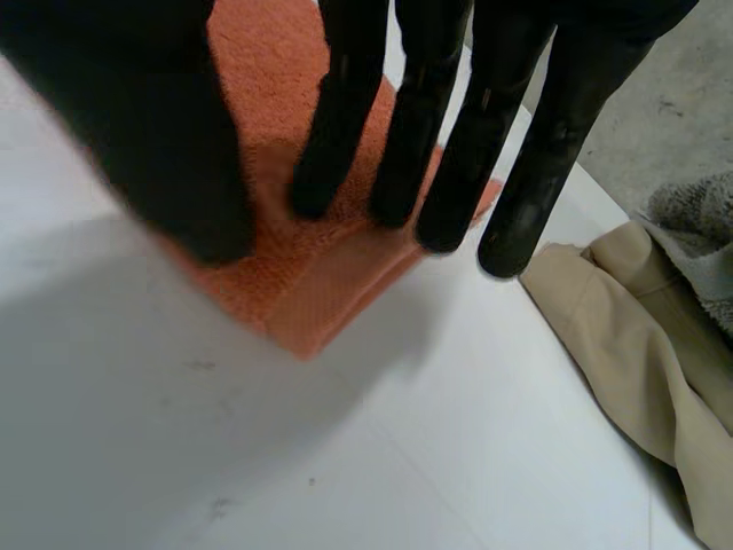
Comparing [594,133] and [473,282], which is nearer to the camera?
[473,282]

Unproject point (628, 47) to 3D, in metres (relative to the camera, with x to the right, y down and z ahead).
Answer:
(0.055, -0.047, 0.093)

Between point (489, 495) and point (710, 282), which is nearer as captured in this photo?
point (489, 495)

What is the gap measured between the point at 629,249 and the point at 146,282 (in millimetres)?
225

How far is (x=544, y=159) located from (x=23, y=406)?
12.9 centimetres

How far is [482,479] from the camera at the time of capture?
5.87 inches

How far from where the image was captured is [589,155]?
0.56 meters

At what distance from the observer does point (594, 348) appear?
0.22 m

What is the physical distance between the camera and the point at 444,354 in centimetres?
17.6

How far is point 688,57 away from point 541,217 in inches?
20.77

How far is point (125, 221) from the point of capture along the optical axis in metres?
0.13

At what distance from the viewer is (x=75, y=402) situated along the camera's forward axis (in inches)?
3.71

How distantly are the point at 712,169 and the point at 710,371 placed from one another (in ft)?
1.36

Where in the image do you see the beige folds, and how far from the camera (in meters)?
[641, 356], 0.212 meters

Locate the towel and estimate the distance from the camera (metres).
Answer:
(310, 288), 0.127 metres

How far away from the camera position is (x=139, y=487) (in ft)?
0.30

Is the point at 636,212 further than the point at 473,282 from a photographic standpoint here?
Yes

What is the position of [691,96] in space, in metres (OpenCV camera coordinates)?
(0.364, -0.193, 0.495)

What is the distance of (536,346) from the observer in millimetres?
219
